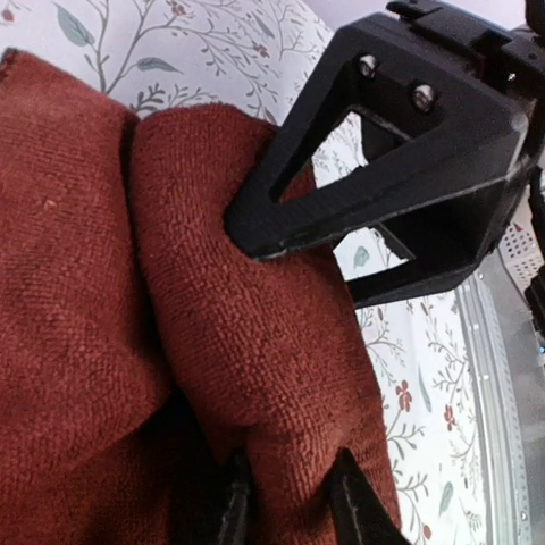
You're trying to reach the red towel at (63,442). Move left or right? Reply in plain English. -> With the gripper as reference, the red towel sits to the left.
